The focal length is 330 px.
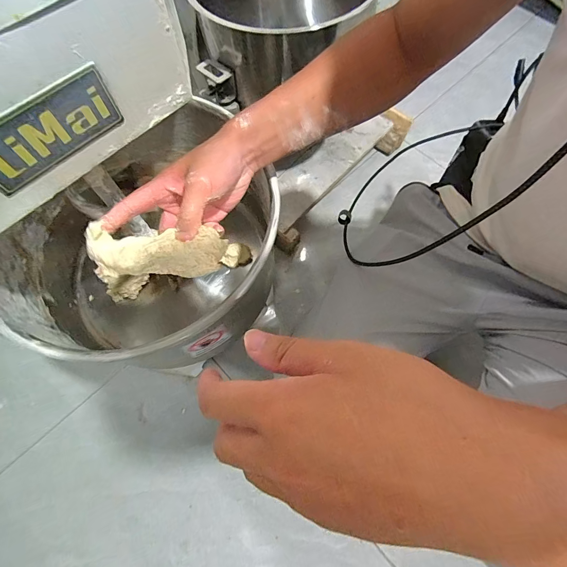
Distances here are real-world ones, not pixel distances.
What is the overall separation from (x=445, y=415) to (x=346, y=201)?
833mm

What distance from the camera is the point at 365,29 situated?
1.131ft

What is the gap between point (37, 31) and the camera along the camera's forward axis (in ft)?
0.717

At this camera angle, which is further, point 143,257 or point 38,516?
point 38,516

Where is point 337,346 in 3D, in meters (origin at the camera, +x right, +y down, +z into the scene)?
(0.026, 0.030, 0.154)

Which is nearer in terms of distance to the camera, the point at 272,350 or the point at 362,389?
the point at 362,389

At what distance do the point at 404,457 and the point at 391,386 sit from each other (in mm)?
25

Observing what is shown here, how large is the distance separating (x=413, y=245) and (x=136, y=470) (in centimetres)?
67.8

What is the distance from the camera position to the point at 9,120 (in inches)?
9.38

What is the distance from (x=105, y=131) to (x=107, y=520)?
2.303ft

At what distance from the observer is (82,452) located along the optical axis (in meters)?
0.673

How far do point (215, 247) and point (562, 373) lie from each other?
0.313m

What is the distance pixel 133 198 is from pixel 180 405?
529 millimetres

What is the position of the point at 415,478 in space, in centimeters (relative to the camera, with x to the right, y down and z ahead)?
(4.5, 6.6, 11.0)

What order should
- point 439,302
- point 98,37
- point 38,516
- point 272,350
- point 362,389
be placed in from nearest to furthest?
point 362,389 → point 272,350 → point 98,37 → point 439,302 → point 38,516

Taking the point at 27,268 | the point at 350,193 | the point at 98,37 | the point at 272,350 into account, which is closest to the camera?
the point at 272,350

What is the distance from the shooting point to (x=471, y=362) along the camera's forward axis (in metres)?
0.759

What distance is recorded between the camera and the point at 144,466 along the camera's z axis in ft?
2.176

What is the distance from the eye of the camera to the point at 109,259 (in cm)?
30.4

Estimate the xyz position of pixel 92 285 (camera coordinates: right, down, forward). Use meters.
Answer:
(-0.350, 0.003, 0.596)

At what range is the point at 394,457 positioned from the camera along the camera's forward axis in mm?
113

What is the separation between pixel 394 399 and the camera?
0.405 feet

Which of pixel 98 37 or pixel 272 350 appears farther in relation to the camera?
pixel 98 37
